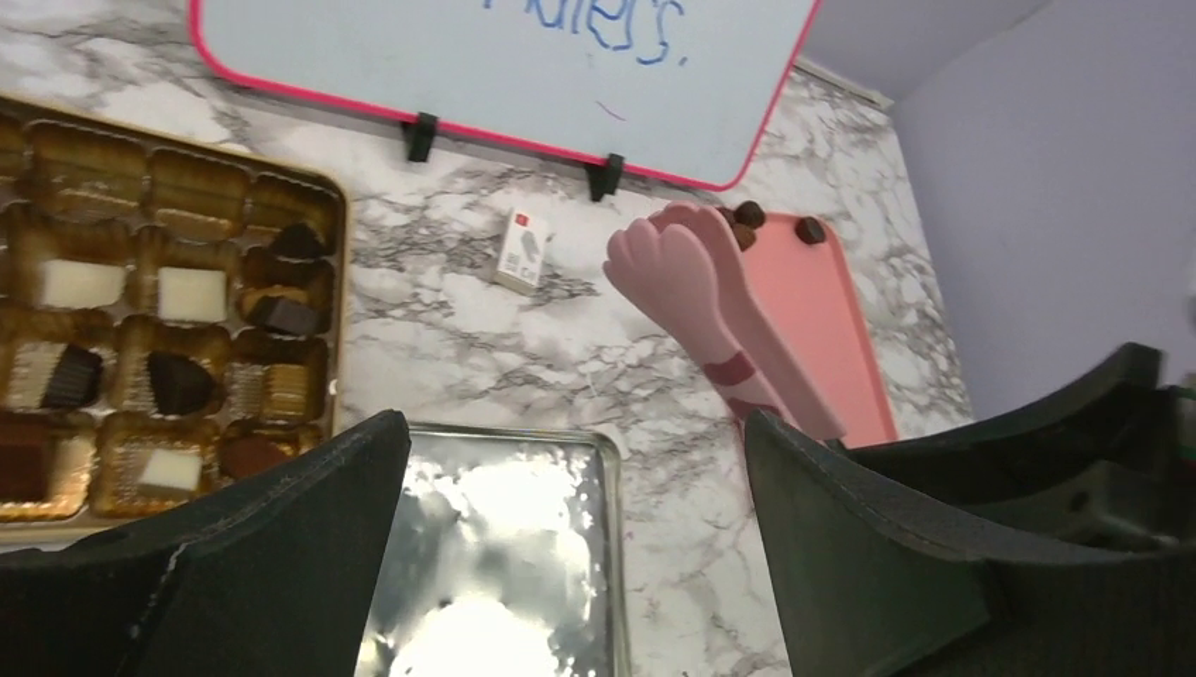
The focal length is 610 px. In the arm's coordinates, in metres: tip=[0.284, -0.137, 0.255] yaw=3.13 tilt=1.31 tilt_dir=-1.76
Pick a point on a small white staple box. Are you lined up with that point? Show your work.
Small white staple box: pixel (525, 240)
Going straight down, the gripper lands at: (344, 516)
Gap right in the picture ≈ 0.089 m
Gap up in the picture ≈ 0.193 m
Picture right, in the arm's axes = (cos(yaw), sin(yaw)) = (cos(3.13), sin(3.13)) = (-1.000, 0.012)
Picture up, in the arm's axes = (-sin(yaw), cos(yaw)) = (-0.012, -1.000)
Move = gap right × picture right + gap up × picture up = 0.089 × (-1.000, 0.012) + 0.193 × (-0.012, -1.000) = (-0.091, -0.192) m
Target = tip + move = (0.284, -0.137) + (-0.091, -0.192) = (0.193, -0.329) m
Distance to move = √((-0.091)² + (-0.192)²) = 0.212 m
Lined up (within 0.02 m)? 0.212 ≥ 0.02, so no
